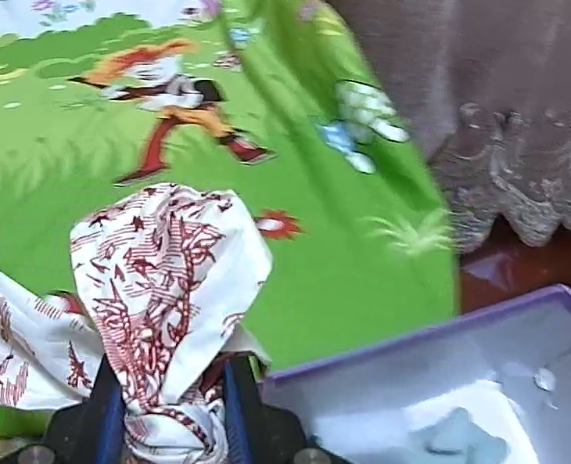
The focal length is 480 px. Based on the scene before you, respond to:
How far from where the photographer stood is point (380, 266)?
29.2 centimetres

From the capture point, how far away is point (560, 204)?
1.016 meters

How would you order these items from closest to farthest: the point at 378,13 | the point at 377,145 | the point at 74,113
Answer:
1. the point at 377,145
2. the point at 74,113
3. the point at 378,13

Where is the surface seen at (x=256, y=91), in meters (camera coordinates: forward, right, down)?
(0.438, -0.024, -0.131)

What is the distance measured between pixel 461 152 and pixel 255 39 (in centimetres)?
54.4

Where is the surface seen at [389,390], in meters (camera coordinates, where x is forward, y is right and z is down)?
(0.284, 0.067, 0.096)

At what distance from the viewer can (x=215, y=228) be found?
0.113 meters

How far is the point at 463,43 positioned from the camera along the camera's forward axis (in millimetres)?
718

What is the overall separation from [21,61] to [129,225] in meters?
0.504

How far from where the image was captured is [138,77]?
0.449 metres

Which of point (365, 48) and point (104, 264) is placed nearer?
point (104, 264)

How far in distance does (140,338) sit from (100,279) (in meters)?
0.019

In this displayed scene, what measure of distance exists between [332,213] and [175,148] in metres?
0.134

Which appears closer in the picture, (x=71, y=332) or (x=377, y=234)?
(x=71, y=332)

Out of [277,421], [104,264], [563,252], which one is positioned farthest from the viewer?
[563,252]

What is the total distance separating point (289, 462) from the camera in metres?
0.078

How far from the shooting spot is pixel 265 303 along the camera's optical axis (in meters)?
0.267

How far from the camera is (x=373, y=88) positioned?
0.368 metres

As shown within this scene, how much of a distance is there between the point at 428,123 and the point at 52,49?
62.4cm

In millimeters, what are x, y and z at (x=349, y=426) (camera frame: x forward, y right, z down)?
(277, 43, 116)

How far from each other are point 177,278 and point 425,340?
18.7 centimetres

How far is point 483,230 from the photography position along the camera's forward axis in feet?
3.317

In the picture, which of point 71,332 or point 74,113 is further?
point 74,113
